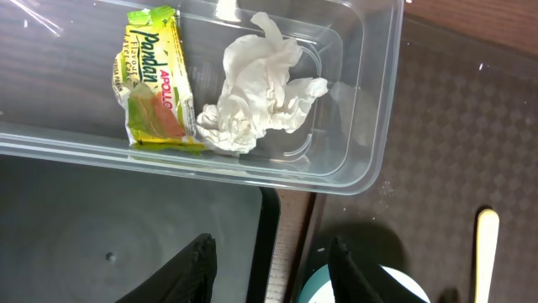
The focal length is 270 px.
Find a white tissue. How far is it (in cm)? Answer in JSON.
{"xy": [264, 103], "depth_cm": 20.4}
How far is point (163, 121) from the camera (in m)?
0.219
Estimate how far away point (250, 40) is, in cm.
22.7
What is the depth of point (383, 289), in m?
0.058
